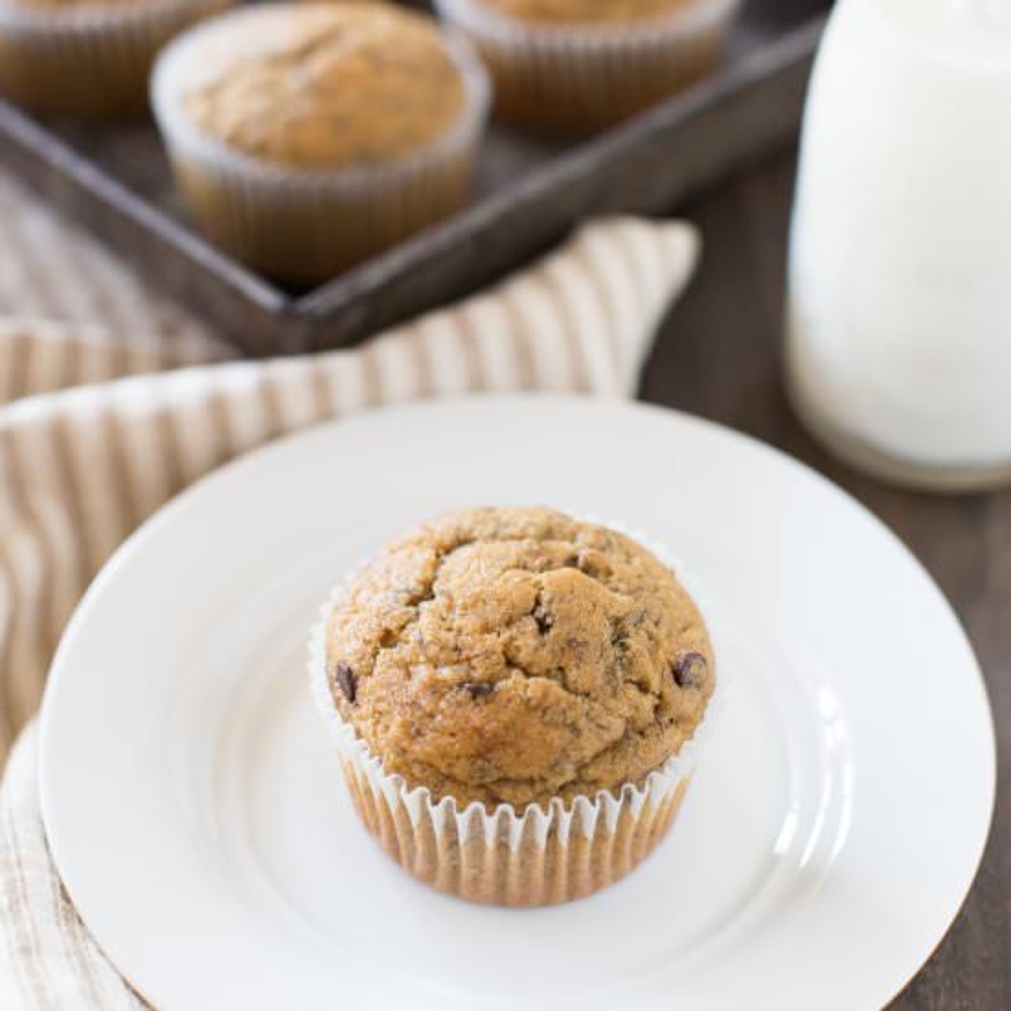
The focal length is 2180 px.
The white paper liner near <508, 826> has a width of 69 mm.
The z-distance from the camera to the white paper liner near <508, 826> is 371 mm.
